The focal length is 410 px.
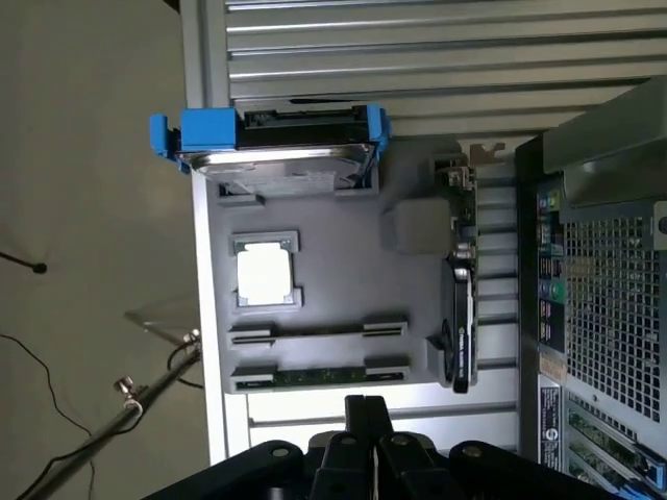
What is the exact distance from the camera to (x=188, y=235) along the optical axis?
119.9 cm

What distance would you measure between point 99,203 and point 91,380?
20.69 inches

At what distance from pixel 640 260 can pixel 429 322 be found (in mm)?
162

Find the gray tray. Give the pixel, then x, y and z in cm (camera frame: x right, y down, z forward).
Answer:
[335, 261], at (0.2, 0.6, 34.9)

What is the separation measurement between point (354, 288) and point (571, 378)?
175 mm

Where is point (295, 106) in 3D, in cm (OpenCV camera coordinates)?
(-3.2, -12.9, 35.5)

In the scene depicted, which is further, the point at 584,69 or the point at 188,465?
the point at 188,465

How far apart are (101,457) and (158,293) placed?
53.0 centimetres

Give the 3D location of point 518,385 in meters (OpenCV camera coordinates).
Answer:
(0.158, 0.112, 0.347)

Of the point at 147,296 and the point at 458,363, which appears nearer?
the point at 458,363

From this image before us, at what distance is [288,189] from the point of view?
0.297 metres

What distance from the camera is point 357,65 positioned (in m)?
0.354

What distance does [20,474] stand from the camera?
121.6 centimetres

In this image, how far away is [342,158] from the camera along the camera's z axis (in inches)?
8.31

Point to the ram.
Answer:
(317,372)

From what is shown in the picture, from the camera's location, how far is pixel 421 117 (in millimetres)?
354

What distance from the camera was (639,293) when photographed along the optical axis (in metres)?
0.227

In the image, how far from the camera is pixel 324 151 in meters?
0.204

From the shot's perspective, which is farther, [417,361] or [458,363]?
[417,361]
